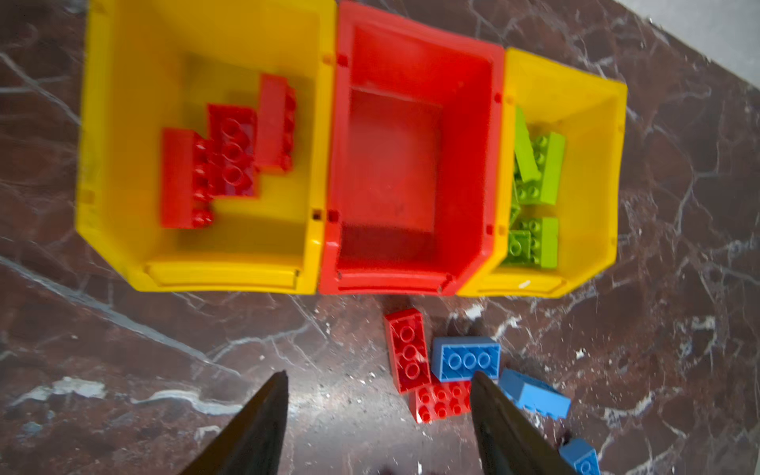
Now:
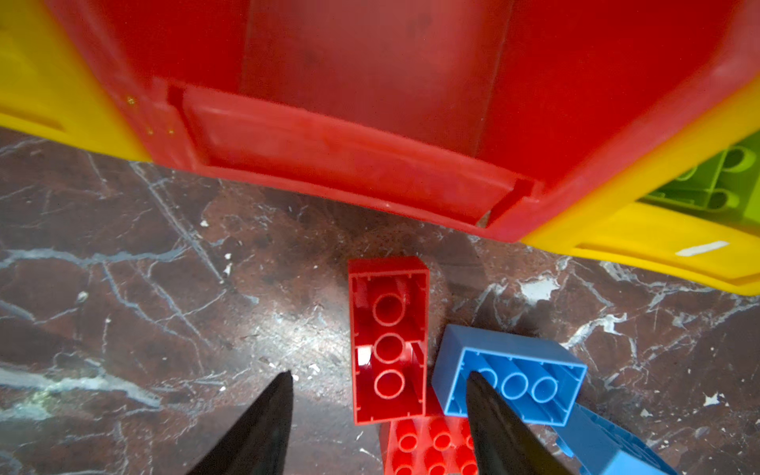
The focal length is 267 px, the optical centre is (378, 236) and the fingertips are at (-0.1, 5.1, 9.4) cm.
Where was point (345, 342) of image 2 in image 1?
[385, 357]
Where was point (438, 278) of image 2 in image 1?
[425, 316]
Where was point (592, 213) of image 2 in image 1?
[476, 280]
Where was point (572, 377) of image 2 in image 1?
[496, 351]
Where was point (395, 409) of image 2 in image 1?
[416, 382]
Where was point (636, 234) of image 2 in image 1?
[497, 283]
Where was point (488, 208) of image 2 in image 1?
[439, 285]
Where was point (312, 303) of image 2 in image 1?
[368, 340]
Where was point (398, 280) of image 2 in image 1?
[408, 320]
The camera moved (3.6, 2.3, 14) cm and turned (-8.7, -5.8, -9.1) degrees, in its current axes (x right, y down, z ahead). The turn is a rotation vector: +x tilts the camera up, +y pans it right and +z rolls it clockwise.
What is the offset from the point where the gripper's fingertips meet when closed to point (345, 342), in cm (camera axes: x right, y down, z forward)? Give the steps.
Match in image 1: (385, 357)
Lens distortion: small
With the camera's turn undone = (385, 357) rotated by (8.7, 5.8, 9.1) degrees = (396, 313)
Shift in x = 396 - 345 = 51 px
Pixels from centre = 396 - 378 = 18 px
Depth = (focal length * move right - pixels from centre * move ahead) / shift = (267 * 3.6 - 18 * 14) / 51 = (961.2 - 252) / 51 = 709.2 / 51 = 13.9 cm
Right of the camera ≈ -1.7 cm
Down from the camera ≈ 5.1 cm
From the fingertips = (right, down, depth) - fingertips = (-1.7, 5.1, 13.9) - (-0.1, 5.1, 9.4) = (-1.6, 0.0, 4.5) cm
Between the fingers? no
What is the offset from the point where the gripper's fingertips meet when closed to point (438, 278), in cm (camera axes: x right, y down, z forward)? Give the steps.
Match in image 1: (425, 316)
Lens distortion: small
With the camera's turn undone = (425, 316) rotated by (8.7, 5.8, 9.1) degrees = (441, 283)
Shift in y = 283 - 278 = 5 px, too small to triangulate
Depth ≈ 13.1 cm
Right of the camera ≈ 3.0 cm
Down from the camera ≈ 1.9 cm
From the fingertips = (right, down, depth) - fingertips = (3.0, 1.9, 13.1) - (-0.1, 5.1, 9.4) = (3.1, -3.2, 3.7) cm
Between the fingers? no
